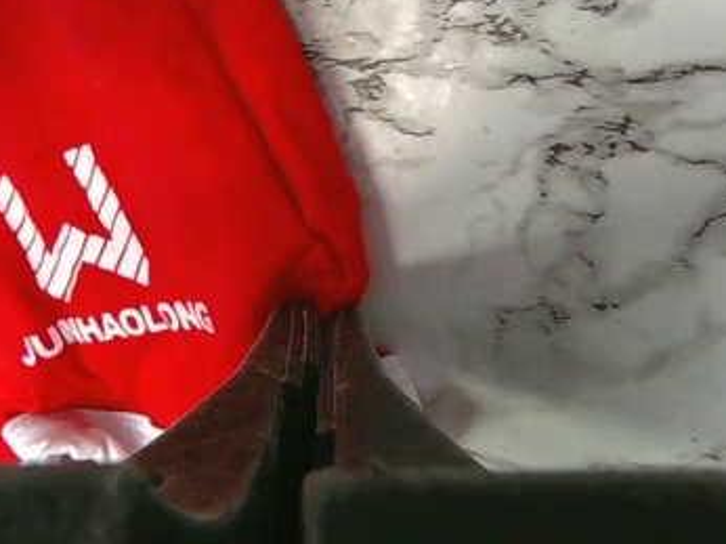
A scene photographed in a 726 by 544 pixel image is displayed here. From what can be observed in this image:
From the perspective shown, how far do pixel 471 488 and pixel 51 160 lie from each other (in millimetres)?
142

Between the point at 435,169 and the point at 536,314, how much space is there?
29 mm

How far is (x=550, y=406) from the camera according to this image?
0.14 m

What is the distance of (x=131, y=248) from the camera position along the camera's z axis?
0.518ft

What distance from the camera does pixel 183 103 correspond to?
0.14 metres

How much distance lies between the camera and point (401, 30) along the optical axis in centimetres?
11.8

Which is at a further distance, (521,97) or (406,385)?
(406,385)

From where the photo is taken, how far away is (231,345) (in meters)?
0.16

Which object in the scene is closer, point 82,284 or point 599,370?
point 599,370

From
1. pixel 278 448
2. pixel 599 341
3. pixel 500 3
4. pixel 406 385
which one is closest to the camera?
pixel 278 448

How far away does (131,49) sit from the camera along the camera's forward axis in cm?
13.5

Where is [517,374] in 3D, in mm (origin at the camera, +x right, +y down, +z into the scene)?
(26, 17, 142)

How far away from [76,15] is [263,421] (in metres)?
0.08

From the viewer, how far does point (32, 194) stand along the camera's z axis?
164mm

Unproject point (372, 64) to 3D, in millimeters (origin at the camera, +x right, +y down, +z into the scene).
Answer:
(1, -31, 123)

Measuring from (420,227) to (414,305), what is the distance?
0.02 meters

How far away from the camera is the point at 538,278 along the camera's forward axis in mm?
130

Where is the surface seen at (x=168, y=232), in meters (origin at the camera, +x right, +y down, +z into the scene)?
(-0.036, -0.007, 0.151)

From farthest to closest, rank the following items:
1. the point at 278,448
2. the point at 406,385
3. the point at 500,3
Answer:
the point at 406,385, the point at 500,3, the point at 278,448

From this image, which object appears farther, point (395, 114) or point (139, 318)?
point (139, 318)

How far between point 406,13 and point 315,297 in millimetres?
52

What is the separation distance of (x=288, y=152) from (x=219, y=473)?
0.07 m

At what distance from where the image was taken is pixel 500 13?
0.11 meters
